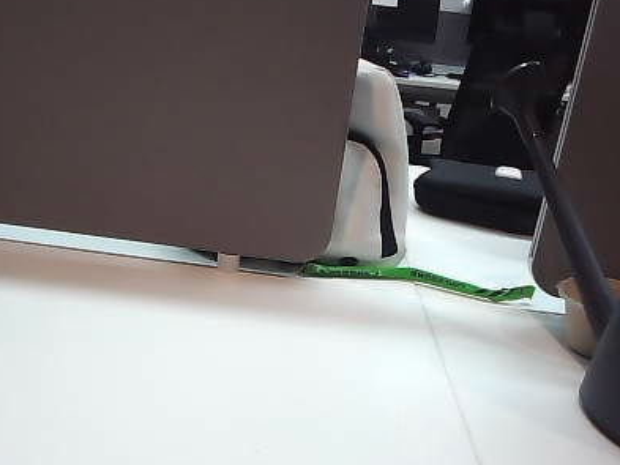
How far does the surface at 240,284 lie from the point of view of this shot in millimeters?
About 710 mm.
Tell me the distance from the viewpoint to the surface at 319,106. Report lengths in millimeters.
About 689 mm.
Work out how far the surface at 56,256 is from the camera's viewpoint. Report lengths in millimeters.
About 714 mm.
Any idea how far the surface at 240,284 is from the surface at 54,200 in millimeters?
About 211 mm.
